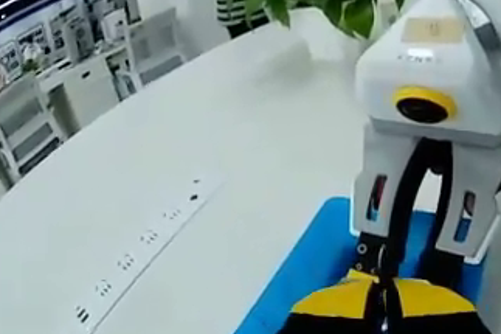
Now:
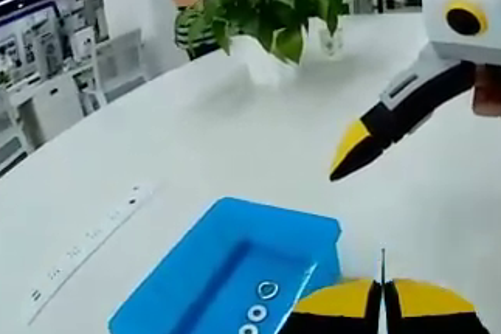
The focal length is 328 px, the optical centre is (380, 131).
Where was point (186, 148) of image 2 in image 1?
[251, 132]
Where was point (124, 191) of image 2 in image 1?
[182, 186]
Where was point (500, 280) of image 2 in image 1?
out of view
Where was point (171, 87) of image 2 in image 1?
[216, 67]
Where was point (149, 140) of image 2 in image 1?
[204, 124]
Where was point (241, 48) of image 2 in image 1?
[302, 22]
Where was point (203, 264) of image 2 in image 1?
[311, 280]
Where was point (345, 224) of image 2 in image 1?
hidden
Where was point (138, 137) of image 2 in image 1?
[190, 120]
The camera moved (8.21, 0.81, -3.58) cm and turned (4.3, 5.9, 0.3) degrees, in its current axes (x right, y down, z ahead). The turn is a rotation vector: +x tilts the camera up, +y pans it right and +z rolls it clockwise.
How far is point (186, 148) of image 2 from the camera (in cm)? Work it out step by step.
Match in image 1: (251, 132)
Lens distortion: too large to triangulate
Estimated depth: about 47.2 cm
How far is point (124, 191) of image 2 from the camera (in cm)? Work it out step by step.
Match in image 1: (182, 186)
Lens distortion: too large to triangulate
Estimated depth: about 36.1 cm
